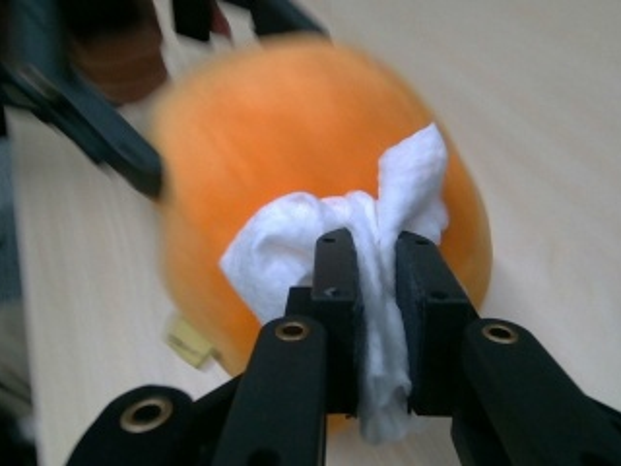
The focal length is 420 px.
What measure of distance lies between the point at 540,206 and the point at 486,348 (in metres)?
0.189

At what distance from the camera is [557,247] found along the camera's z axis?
0.670ft

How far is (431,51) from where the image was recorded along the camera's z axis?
1.052ft

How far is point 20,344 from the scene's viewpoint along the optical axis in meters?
0.308

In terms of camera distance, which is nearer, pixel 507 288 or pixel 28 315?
pixel 507 288

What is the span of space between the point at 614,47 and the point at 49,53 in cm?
34.8

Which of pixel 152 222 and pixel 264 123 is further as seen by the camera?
pixel 152 222

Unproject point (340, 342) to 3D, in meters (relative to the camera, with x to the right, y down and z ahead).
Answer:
(0.005, 0.019, 0.072)

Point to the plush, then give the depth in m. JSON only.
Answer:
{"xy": [307, 146], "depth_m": 0.133}

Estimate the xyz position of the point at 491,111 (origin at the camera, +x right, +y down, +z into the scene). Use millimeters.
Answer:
(119, -80, 271)

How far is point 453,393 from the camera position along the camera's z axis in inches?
2.85

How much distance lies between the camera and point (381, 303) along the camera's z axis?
0.086m

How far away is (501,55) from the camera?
30.5 centimetres

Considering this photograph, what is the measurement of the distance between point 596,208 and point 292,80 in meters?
0.181

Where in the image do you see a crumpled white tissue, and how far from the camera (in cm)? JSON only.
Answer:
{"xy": [373, 257], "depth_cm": 9.2}

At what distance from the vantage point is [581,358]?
172mm

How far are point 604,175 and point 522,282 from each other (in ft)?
0.290

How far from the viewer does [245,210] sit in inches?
5.14

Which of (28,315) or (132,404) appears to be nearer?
(132,404)
